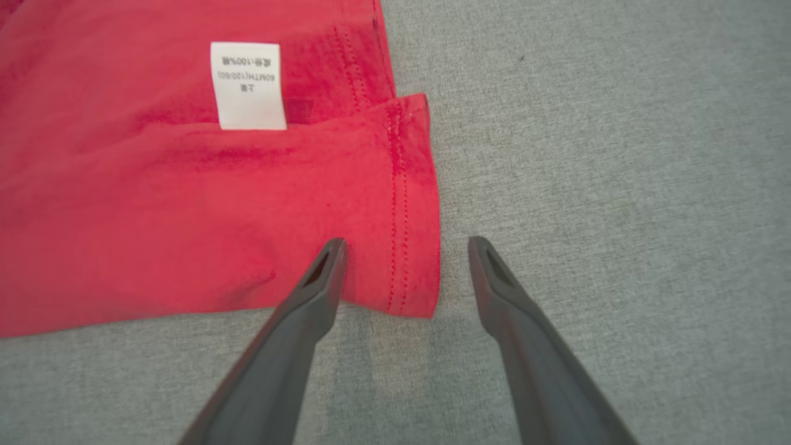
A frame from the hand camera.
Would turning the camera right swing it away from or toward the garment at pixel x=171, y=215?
away from

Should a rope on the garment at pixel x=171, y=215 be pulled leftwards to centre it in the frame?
no

